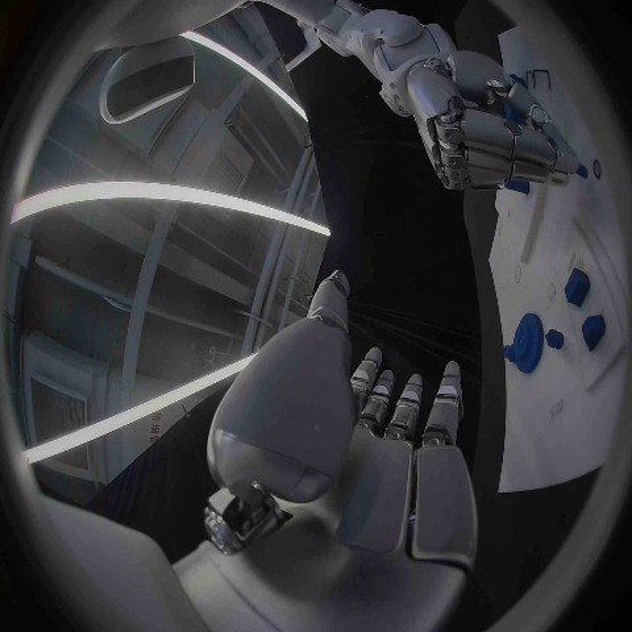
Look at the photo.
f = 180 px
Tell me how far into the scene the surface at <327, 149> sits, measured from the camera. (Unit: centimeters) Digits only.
137.1
